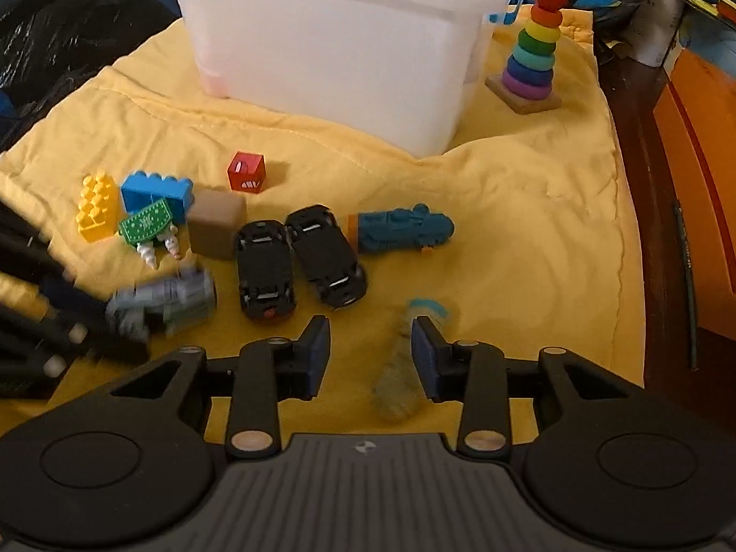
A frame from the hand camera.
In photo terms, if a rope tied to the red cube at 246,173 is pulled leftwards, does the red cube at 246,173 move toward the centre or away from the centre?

away from the centre

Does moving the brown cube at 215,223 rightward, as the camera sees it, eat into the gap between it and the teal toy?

yes

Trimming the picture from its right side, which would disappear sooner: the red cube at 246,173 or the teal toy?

the teal toy

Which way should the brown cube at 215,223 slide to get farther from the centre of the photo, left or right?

left

